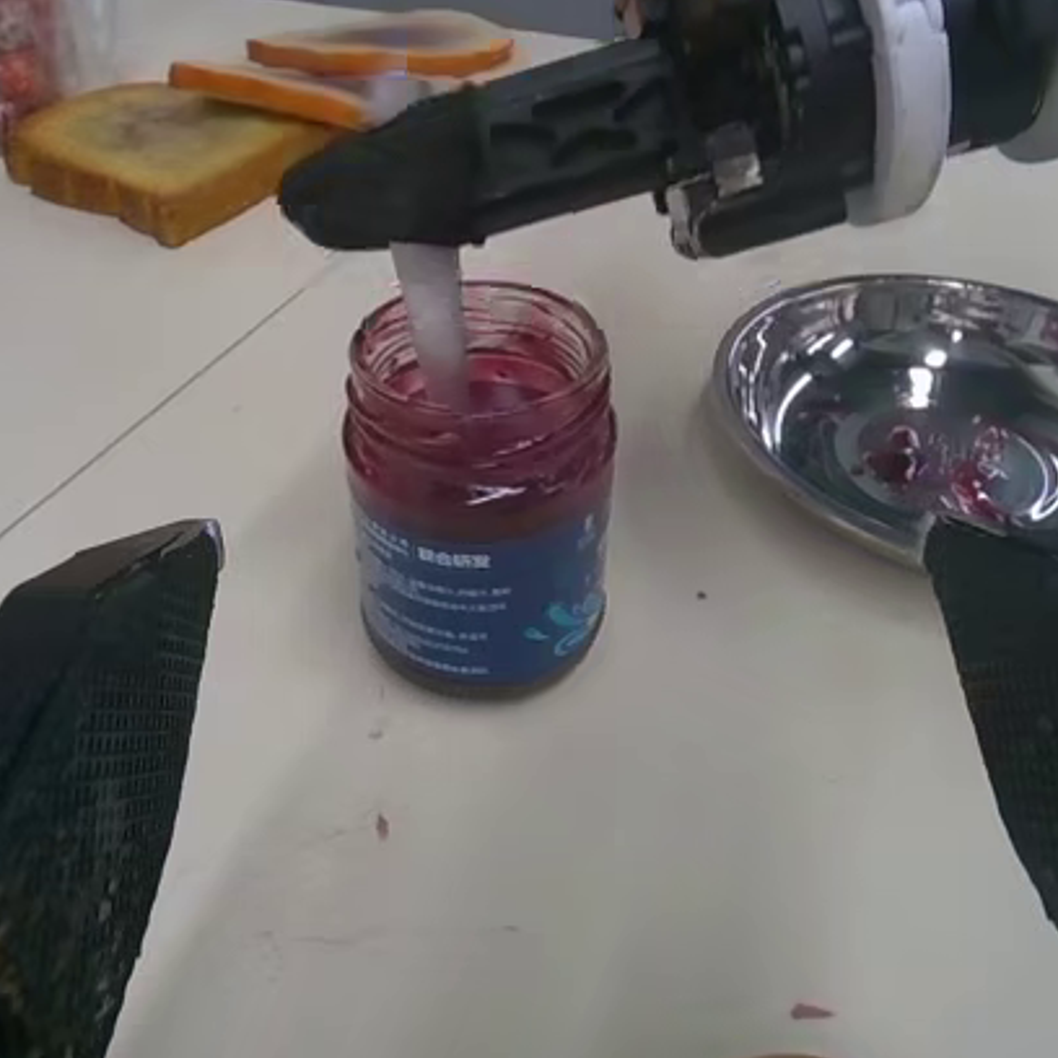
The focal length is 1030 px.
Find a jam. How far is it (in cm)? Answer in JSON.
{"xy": [478, 481], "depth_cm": 19.6}
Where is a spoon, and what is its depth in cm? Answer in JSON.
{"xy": [431, 309], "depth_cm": 19.5}
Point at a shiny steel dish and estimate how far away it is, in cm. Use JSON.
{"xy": [1010, 442], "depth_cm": 30.0}
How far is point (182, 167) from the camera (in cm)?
43.7
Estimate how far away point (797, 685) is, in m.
0.237
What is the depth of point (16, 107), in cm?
50.6
